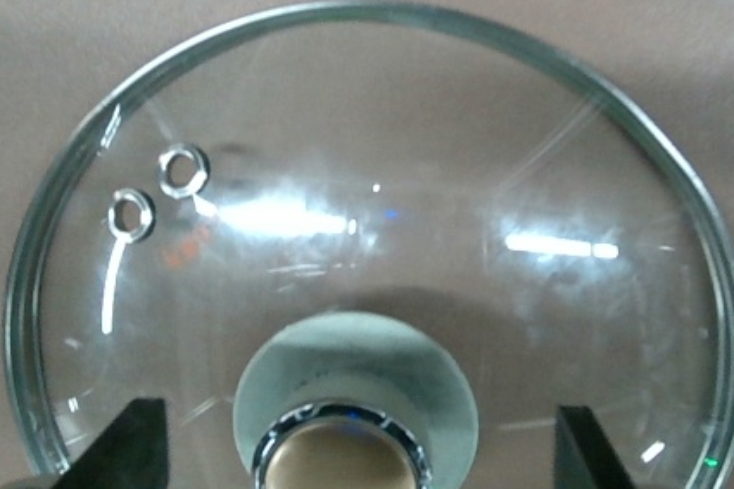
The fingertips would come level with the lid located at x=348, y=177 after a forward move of 51 mm.
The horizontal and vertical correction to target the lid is 7 mm left and 62 mm up.
